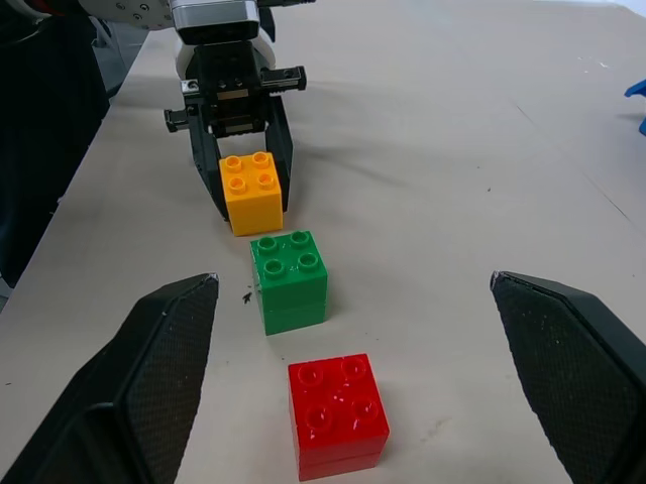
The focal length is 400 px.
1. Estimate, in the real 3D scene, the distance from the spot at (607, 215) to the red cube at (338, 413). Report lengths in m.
0.248 m
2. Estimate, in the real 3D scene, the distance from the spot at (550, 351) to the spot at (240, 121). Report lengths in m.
0.224 m
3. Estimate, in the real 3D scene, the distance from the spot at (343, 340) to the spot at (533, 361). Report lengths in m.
0.114 m
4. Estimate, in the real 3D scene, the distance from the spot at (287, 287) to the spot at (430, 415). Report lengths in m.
0.081 m
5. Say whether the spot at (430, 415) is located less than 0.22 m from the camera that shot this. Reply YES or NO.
YES
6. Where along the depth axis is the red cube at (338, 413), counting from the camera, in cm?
13.5 cm
